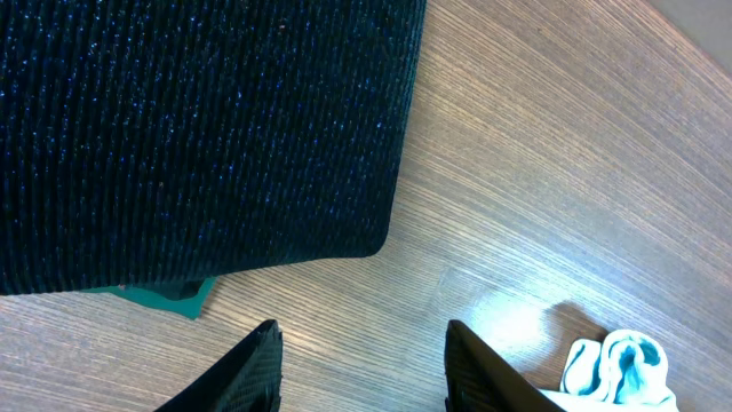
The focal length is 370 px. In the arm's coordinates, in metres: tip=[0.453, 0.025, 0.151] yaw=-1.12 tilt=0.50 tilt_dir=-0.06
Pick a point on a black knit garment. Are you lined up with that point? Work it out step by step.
Black knit garment: at (204, 113)
Spot straight below the gripper: (302, 250)
Gap right in the picture ≈ -0.041 m
Gap up in the picture ≈ 0.059 m
Picture right, in the arm's axes = (cos(yaw), sin(yaw)) = (cos(-1.12), sin(-1.12)) = (0.436, -0.900)
Picture up, in the arm's axes = (-sin(yaw), cos(yaw)) = (0.900, 0.436)
Move = gap right × picture right + gap up × picture up = -0.041 × (0.436, -0.900) + 0.059 × (0.900, 0.436) = (0.035, 0.063) m
Goal = tip + move = (0.453, 0.025) + (0.035, 0.063) = (0.488, 0.088) m
Length of the move = √(0.035² + 0.063²) = 0.072 m
Lined up (within 0.02 m)? 0.072 ≥ 0.02, so no
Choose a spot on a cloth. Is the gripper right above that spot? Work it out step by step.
Cloth: at (615, 371)
Spot straight below the gripper: (302, 250)
Gap right in the picture ≈ 0.278 m
Gap up in the picture ≈ -0.117 m
Picture right, in the arm's axes = (cos(yaw), sin(yaw)) = (cos(-1.12), sin(-1.12)) = (0.436, -0.900)
Picture up, in the arm's axes = (-sin(yaw), cos(yaw)) = (0.900, 0.436)
Move = gap right × picture right + gap up × picture up = 0.278 × (0.436, -0.900) + (-0.117) × (0.900, 0.436) = (0.016, -0.301) m
Goal = tip + move = (0.453, 0.025) + (0.016, -0.301) = (0.469, -0.276) m
Length of the move = √(0.016² + (-0.301)²) = 0.301 m
Lined up (within 0.02 m)? 0.301 ≥ 0.02, so no
